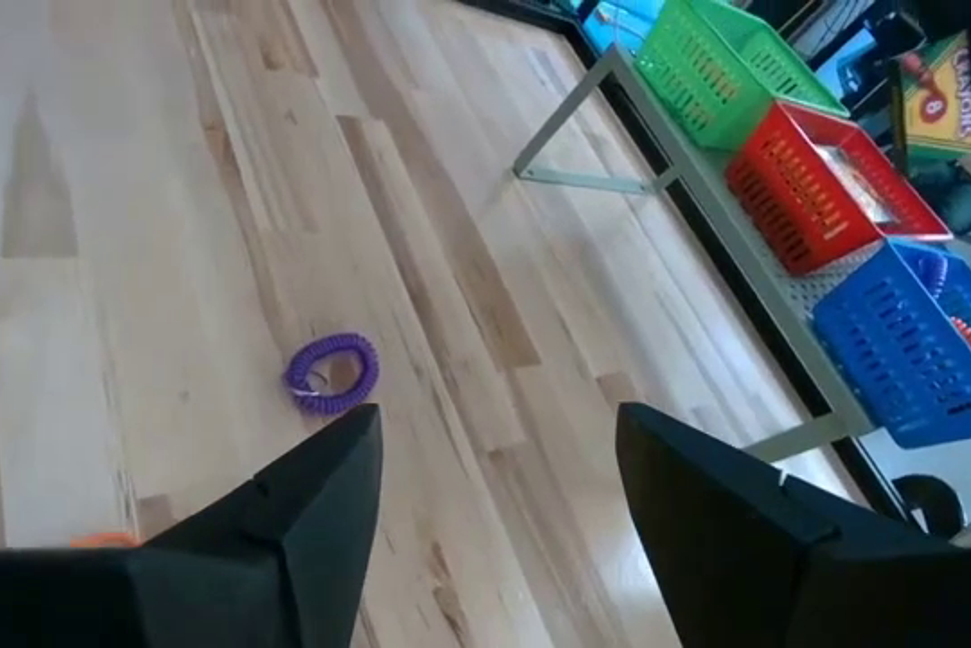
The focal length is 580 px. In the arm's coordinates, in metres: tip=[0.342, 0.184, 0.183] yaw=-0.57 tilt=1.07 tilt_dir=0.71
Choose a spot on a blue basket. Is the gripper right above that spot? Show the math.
Blue basket: pixel (930, 393)
Spot straight below the gripper: (275, 604)
Error right in the picture ~ 0.279 m
Error up in the picture ~ 0.095 m
Picture right, in the arm's axes = (cos(yaw), sin(yaw)) = (cos(-0.57), sin(-0.57)) = (0.842, -0.540)
Picture up, in the arm's axes = (-sin(yaw), cos(yaw)) = (0.540, 0.842)
Move = error right * picture right + error up * picture up = 0.279 * (0.842, -0.540) + 0.095 * (0.540, 0.842) = (0.286, -0.071) m
Target = tip + move = (0.342, 0.184) + (0.286, -0.071) = (0.628, 0.113) m
Length of the move = sqrt(0.286**2 + (-0.071)**2) = 0.295 m
Lined up (within 0.02 m)? 0.295 >= 0.02, so no
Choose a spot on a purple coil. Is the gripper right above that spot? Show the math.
Purple coil: pixel (319, 404)
Spot straight below the gripper: (275, 604)
Error right in the picture ~ 0.004 m
Error up in the picture ~ 0.095 m
Picture right, in the arm's axes = (cos(yaw), sin(yaw)) = (cos(-0.57), sin(-0.57)) = (0.842, -0.540)
Picture up, in the arm's axes = (-sin(yaw), cos(yaw)) = (0.540, 0.842)
Move = error right * picture right + error up * picture up = 0.004 * (0.842, -0.540) + 0.095 * (0.540, 0.842) = (0.055, 0.078) m
Target = tip + move = (0.342, 0.184) + (0.055, 0.078) = (0.397, 0.262) m
Length of the move = sqrt(0.055**2 + 0.078**2) = 0.095 m
Lined up (within 0.02 m)? 0.095 >= 0.02, so no
